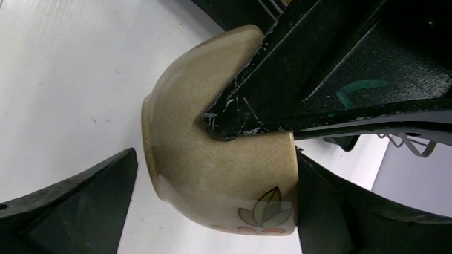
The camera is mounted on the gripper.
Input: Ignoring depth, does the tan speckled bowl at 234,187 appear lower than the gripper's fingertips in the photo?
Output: yes
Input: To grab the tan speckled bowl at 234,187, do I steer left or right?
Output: right
